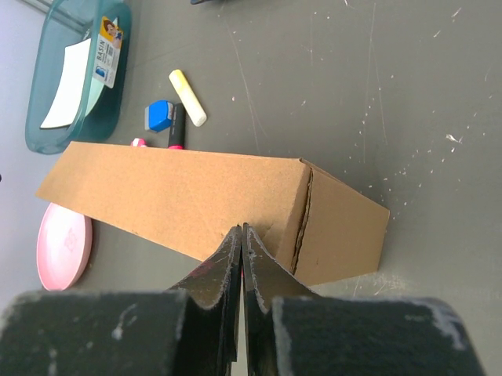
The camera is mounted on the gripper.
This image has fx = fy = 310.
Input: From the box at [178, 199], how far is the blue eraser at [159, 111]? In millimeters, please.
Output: 354 mm
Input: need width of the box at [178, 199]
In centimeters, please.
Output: 6.0 cm
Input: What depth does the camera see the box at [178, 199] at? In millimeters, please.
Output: 183 mm
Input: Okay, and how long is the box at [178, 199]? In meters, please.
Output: 0.312 m
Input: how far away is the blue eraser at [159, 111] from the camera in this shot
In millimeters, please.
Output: 495 mm
